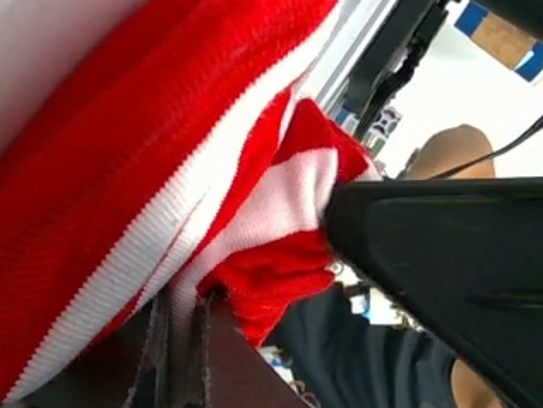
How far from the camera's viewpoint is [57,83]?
63 mm

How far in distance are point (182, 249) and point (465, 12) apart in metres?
0.708

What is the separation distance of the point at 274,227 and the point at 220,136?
55 mm

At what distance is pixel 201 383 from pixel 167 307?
3.4cm

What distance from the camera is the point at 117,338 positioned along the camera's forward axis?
103mm

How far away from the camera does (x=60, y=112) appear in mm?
66

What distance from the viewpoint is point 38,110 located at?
65mm

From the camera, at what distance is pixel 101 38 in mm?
66

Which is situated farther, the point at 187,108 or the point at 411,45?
the point at 411,45

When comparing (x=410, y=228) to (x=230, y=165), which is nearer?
(x=230, y=165)

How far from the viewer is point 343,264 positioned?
147 mm

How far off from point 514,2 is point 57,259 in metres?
0.281

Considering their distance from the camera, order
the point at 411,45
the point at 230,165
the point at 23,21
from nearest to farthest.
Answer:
the point at 23,21
the point at 230,165
the point at 411,45

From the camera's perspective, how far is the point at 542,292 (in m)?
0.135

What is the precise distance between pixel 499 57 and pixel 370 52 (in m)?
0.527

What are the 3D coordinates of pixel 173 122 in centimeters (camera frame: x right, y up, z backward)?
(-1.1, 0.9, -7.2)

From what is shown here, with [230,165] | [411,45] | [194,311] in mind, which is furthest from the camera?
[411,45]

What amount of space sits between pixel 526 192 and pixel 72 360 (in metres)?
0.092

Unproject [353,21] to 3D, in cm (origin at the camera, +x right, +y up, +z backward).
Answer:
(2.5, 5.7, -21.3)

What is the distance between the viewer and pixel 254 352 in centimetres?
10.0

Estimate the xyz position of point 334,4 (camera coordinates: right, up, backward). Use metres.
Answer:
(0.009, 0.027, -0.093)

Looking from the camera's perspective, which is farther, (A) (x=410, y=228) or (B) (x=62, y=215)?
(A) (x=410, y=228)

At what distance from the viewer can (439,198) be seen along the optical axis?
0.451 ft
